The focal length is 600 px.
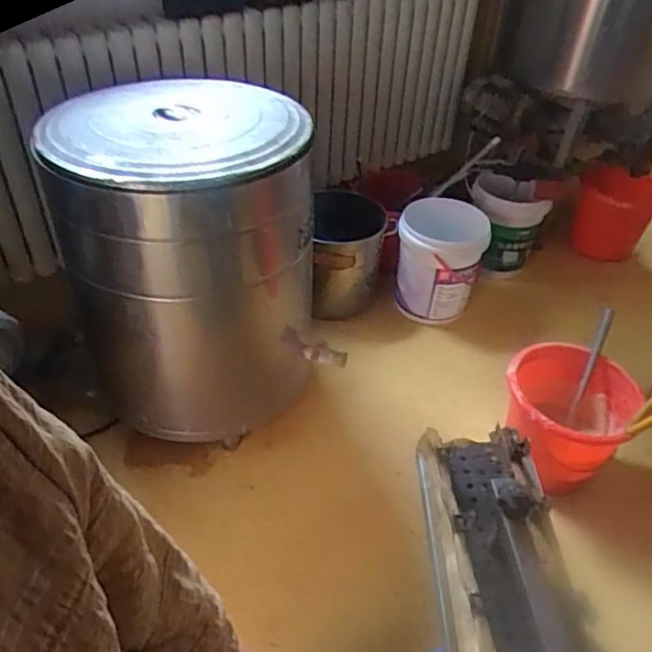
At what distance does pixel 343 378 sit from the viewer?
173.1 cm

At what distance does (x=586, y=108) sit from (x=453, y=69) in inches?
18.67

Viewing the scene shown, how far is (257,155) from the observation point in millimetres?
1215

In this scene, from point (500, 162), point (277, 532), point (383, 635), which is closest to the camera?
point (383, 635)

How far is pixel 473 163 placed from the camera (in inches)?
68.09

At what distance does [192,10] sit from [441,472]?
1.50m

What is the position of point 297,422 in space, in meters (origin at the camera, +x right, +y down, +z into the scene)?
(-0.079, 0.267, 1.661)

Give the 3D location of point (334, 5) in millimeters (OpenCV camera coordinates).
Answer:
(22, -858, 1611)

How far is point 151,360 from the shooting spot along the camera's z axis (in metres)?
1.43

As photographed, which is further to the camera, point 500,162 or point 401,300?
point 401,300

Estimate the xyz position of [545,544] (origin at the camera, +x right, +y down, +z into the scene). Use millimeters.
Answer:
(236, 235, 641)

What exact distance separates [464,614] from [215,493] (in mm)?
995

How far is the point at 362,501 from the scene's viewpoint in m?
1.57

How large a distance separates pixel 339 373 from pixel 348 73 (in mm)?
854

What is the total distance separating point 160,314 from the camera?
132.7cm

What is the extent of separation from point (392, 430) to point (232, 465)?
0.45 meters

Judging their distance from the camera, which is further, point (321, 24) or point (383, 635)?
point (321, 24)

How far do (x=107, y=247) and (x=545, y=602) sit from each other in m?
1.06

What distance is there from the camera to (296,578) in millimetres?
1403

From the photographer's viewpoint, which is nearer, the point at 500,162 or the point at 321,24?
the point at 321,24

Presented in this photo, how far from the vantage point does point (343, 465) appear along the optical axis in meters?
1.63

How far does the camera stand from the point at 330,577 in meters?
1.43

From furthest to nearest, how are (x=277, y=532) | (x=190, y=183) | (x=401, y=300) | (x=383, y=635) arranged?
(x=401, y=300)
(x=277, y=532)
(x=383, y=635)
(x=190, y=183)
